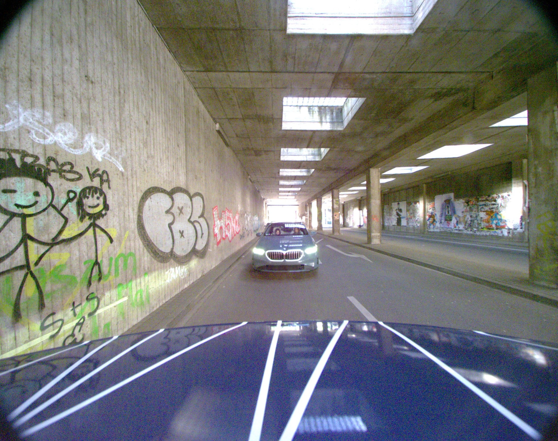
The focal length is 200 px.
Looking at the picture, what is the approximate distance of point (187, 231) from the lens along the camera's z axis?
4.63 metres

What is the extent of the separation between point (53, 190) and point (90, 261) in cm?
83

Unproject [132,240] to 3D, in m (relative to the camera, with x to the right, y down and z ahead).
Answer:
(-2.16, 0.26, 2.86)

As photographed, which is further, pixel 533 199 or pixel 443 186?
pixel 443 186

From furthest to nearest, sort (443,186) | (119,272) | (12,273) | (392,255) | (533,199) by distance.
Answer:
(443,186) > (392,255) > (533,199) > (119,272) > (12,273)

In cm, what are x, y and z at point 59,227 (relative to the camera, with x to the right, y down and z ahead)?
(-215, 5, 191)

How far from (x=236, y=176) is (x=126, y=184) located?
782 cm

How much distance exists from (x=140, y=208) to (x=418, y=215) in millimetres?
21983

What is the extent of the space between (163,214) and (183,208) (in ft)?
2.45

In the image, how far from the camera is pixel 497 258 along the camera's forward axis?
7.47m

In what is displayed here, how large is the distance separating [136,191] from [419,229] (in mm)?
22134

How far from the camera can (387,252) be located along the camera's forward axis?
866cm

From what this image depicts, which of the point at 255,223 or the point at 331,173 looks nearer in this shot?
the point at 331,173

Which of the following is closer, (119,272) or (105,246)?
(105,246)

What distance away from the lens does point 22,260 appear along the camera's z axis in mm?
1643

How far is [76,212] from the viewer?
6.84ft

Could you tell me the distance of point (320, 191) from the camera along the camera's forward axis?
2260 cm

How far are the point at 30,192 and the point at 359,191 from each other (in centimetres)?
2588

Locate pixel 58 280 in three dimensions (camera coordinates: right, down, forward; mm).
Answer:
(-2149, 555, 1897)

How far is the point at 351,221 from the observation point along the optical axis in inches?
1426

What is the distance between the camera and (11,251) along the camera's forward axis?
158cm

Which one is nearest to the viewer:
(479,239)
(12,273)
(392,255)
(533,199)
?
(12,273)

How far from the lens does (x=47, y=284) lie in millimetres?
1804
